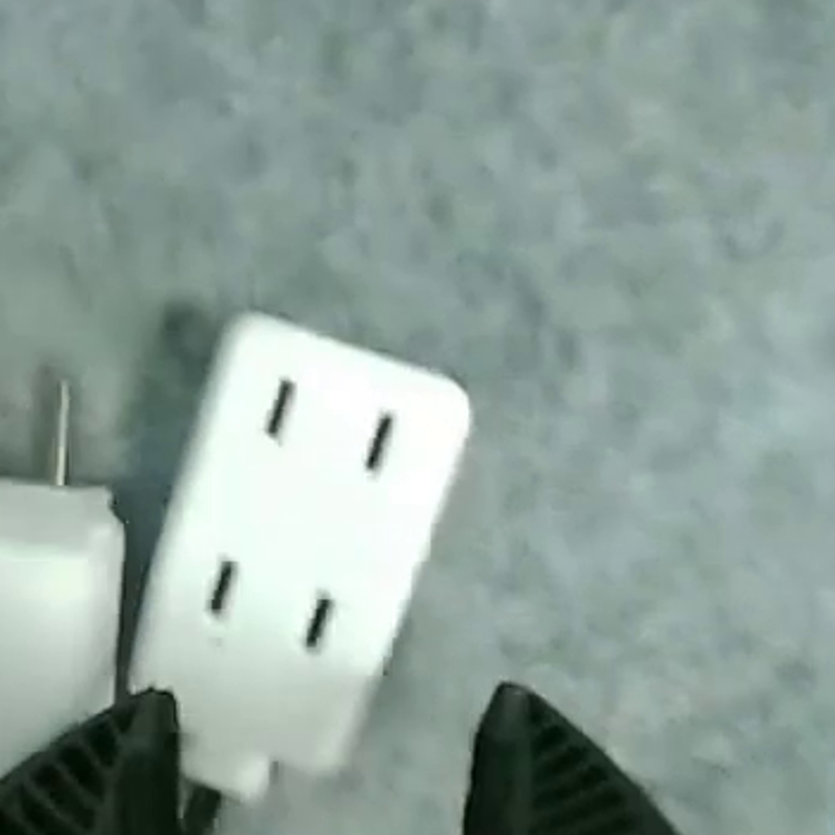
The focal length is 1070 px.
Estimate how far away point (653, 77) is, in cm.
13.2
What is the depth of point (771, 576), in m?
0.135
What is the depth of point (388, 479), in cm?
12.5
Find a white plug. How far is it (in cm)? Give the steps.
Location: (322, 457)
Edge pixels: (212, 786), (358, 348)
Apparent size = √((358 − 212)² + (786 − 348)²) = 462 px
Physical size ≈ 5.8 cm
Depth = focal length × physical size / apparent size = 1070 × 5.8 / 462 = 13.4 cm
